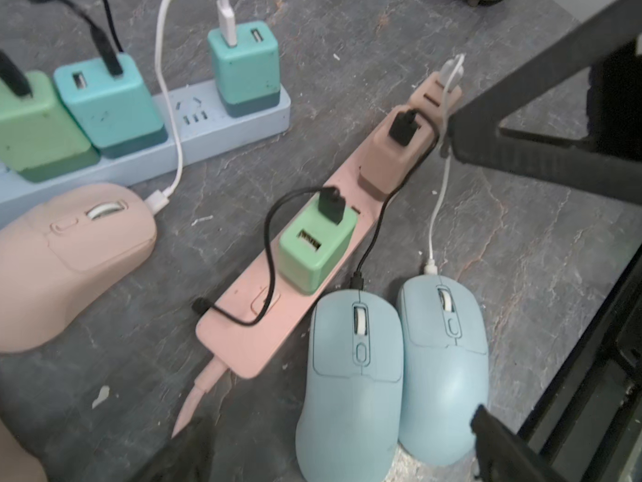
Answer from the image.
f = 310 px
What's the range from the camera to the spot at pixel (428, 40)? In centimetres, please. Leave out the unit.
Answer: 34.9
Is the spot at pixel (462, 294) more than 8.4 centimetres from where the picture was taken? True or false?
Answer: true
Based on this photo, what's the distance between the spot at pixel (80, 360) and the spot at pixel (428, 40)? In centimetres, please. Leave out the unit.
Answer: 41.2
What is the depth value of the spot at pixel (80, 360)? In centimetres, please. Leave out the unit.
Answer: 19.2
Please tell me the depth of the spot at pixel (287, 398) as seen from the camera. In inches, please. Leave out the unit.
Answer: 7.6
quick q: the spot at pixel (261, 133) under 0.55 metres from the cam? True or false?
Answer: true
